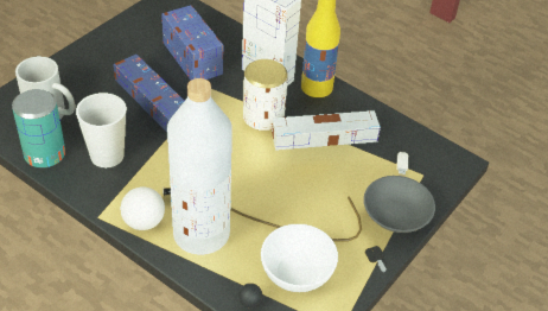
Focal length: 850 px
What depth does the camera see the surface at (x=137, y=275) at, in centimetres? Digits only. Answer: 207
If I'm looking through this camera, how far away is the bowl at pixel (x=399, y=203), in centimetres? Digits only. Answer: 140
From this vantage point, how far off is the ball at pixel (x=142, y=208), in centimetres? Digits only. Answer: 129
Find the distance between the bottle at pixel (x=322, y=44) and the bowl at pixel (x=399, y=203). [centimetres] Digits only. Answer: 31
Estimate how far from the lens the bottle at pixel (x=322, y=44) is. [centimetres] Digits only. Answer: 147
